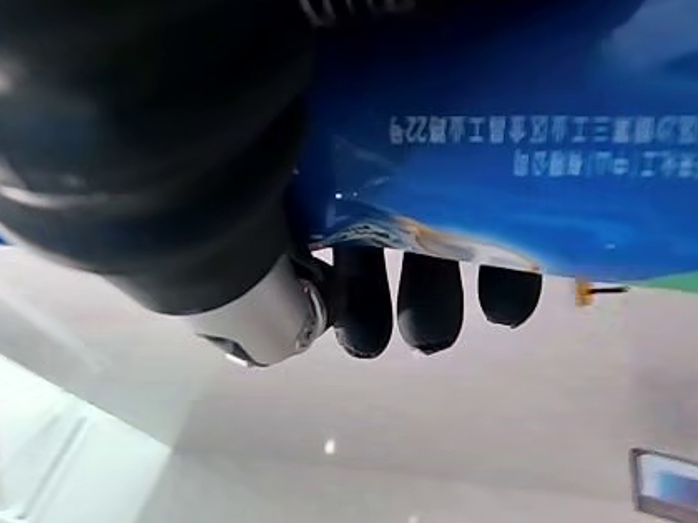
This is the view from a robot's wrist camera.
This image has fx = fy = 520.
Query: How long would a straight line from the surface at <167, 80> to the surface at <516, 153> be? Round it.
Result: approx 5 centimetres
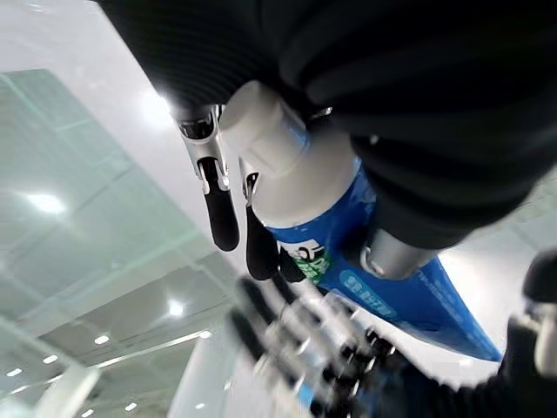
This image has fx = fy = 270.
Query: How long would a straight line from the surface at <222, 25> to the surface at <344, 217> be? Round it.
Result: approx 7 centimetres
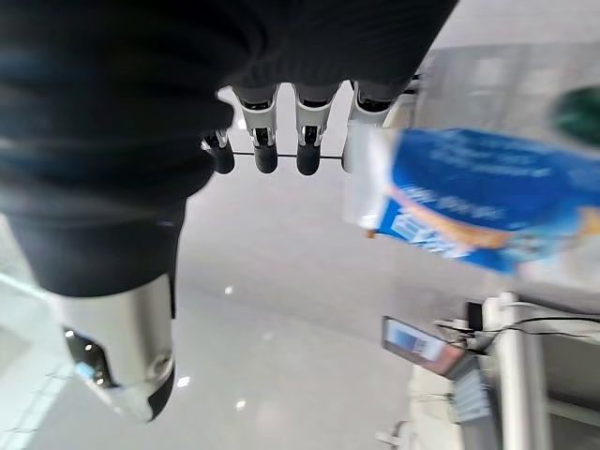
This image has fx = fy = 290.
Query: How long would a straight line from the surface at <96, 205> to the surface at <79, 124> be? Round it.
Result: approx 2 centimetres
